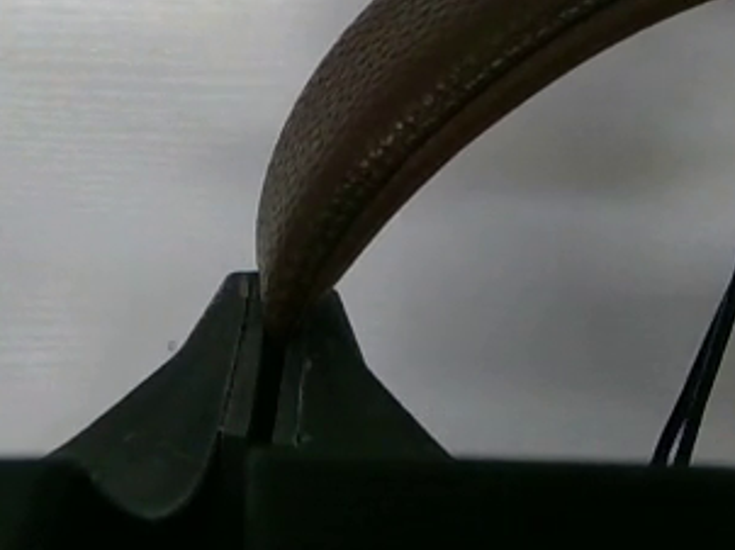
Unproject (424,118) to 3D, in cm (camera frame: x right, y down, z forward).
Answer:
(0.6, -1.7, 10.2)

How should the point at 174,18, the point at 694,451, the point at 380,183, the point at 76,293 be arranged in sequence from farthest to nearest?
the point at 694,451 > the point at 76,293 > the point at 174,18 > the point at 380,183

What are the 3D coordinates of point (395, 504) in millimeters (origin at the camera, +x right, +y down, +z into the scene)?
(1, 8, 34)

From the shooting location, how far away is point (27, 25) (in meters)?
0.28

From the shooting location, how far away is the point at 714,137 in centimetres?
29.2

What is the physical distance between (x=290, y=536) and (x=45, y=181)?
0.909 feet

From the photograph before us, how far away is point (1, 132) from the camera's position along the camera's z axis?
287 mm

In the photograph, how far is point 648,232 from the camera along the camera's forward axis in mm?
301

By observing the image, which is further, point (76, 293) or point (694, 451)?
point (694, 451)

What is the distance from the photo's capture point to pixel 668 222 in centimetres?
30.0

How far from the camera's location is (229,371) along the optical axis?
0.345ft

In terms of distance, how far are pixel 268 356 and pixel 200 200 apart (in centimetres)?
18.4

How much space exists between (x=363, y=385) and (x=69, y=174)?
8.48 inches

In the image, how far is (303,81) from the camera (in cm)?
28.4

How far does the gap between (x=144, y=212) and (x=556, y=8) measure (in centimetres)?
21.5

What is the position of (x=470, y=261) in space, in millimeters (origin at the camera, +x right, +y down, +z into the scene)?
(32, -5, 303)

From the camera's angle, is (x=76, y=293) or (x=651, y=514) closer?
(x=651, y=514)

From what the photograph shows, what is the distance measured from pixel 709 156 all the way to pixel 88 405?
213 mm

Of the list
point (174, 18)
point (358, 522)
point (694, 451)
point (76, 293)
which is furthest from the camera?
point (694, 451)

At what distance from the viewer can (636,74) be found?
286mm

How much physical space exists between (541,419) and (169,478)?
25.6 centimetres

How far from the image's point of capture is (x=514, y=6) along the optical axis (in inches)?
3.98
